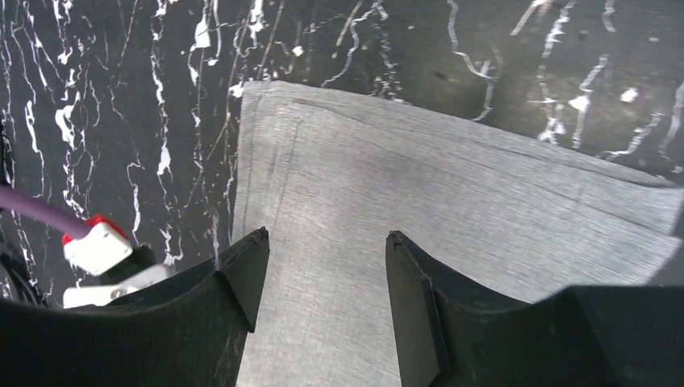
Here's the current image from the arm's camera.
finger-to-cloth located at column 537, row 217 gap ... 132 mm
